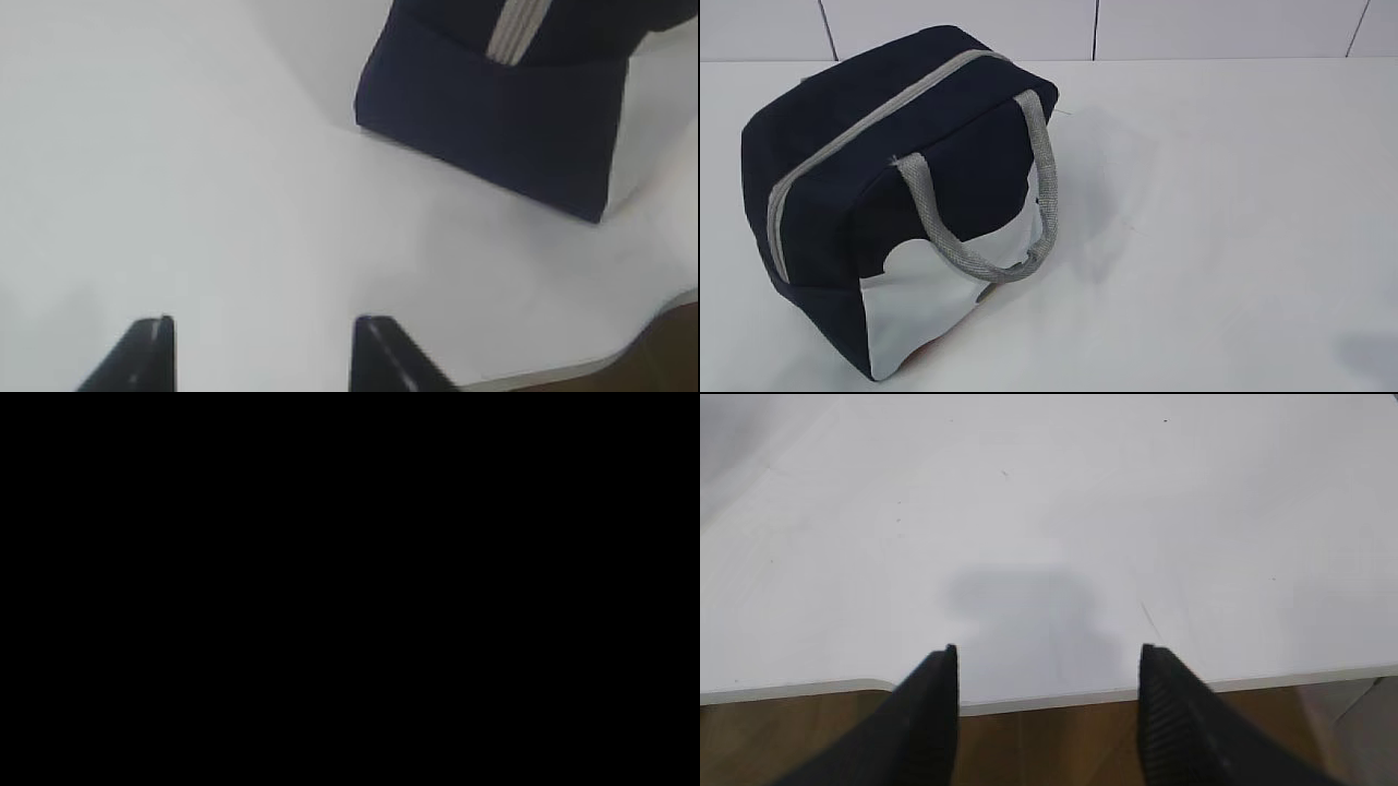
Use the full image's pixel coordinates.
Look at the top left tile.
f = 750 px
### Based on this wrist cam shot, is the bag seen at [517, 15] left of where the TCP is now?
(A) No
(B) Yes
(A) No

### From the tips of the fingers, how far forward along the approach axis is the bag seen at [517, 15]?
(A) 16.1 inches
(B) 8.6 inches
(C) 4.6 inches
(B) 8.6 inches

